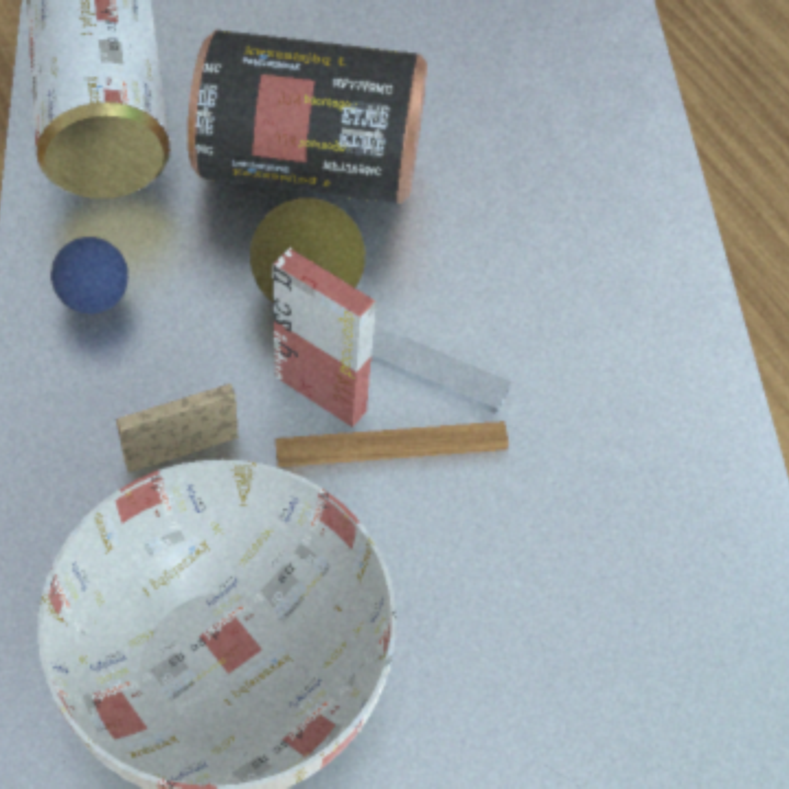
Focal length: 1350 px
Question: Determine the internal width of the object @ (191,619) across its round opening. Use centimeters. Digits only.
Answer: 13

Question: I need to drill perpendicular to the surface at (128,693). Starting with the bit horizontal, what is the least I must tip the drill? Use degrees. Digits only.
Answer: 55

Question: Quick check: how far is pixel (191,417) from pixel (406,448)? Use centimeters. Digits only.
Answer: 10

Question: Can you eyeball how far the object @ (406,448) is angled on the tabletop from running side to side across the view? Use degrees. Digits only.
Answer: 7

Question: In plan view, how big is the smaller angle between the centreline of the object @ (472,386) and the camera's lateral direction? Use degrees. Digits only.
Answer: 26

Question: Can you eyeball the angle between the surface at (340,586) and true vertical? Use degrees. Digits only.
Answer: 36

